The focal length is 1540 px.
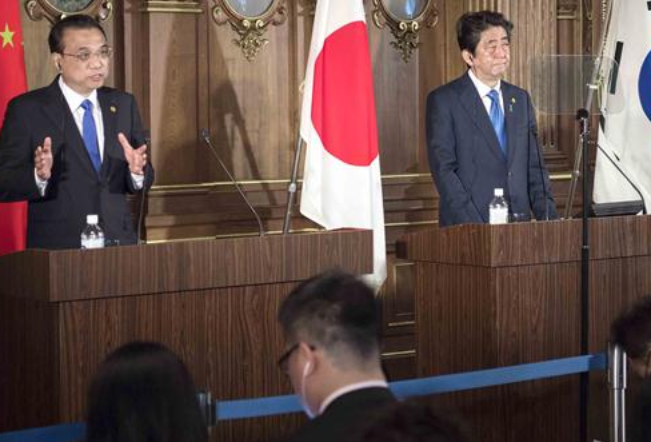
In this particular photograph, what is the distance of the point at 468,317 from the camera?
17.7 feet

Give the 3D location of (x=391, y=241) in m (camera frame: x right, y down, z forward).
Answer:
(0.33, 0.10, 7.60)

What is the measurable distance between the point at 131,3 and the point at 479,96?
1801mm

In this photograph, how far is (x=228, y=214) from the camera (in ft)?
23.3

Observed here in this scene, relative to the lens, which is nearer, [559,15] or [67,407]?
[67,407]

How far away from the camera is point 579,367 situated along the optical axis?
476 centimetres

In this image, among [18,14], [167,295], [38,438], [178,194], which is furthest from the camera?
[178,194]

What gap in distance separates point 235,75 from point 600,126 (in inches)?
75.6

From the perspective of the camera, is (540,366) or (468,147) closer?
(540,366)

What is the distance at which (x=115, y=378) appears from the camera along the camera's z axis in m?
2.65

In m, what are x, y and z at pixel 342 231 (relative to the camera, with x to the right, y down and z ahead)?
(0.06, 0.03, 5.08)

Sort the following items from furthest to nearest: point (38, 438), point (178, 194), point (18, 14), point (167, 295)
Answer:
1. point (178, 194)
2. point (18, 14)
3. point (167, 295)
4. point (38, 438)

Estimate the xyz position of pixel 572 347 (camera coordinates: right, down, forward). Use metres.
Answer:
(0.88, 0.45, 5.48)

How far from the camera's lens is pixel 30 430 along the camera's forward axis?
3.81m

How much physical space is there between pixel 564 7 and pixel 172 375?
19.1 feet

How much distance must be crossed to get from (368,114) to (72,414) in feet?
8.32

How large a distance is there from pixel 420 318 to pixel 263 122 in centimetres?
189

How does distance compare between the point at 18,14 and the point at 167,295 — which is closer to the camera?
the point at 167,295

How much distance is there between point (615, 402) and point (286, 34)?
11.6 ft

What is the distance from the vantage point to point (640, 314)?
3512 millimetres

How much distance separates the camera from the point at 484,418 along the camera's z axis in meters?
5.31

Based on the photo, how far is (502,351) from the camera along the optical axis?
17.3ft

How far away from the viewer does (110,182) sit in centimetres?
521
